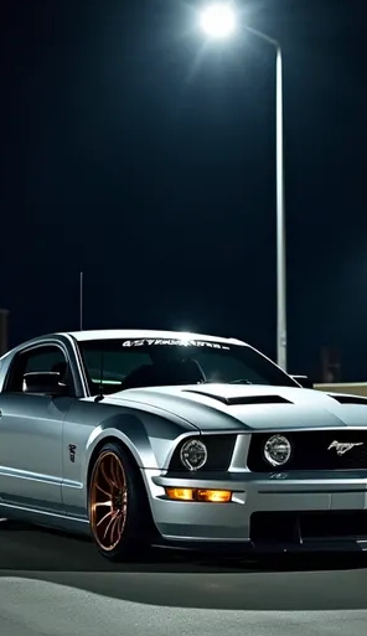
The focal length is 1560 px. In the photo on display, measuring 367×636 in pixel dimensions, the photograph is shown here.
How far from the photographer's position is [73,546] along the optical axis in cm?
1051

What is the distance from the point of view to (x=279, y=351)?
24530 millimetres

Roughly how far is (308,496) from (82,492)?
171cm

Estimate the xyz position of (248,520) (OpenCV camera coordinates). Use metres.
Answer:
(0.36, 1.12, 8.59)

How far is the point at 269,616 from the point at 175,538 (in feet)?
4.89

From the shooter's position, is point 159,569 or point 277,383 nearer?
point 159,569

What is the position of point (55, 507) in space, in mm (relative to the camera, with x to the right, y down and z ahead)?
(-836, 1235, 10103)

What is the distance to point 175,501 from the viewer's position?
8.73m

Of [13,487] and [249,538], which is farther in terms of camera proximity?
[13,487]

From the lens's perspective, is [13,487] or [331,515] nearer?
[331,515]

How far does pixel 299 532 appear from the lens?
8.64 m

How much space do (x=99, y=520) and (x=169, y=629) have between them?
2471mm

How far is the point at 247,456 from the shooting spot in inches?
343

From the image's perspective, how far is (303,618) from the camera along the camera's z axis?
7349 millimetres

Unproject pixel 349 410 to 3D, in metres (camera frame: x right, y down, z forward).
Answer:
(0.98, 0.55, 9.20)

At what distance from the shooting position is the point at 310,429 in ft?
28.8

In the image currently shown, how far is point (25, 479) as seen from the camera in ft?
34.4

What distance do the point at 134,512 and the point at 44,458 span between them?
1.47 meters

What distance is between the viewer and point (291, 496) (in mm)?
8573

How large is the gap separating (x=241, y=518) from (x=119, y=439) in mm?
1064

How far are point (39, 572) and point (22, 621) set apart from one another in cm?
184
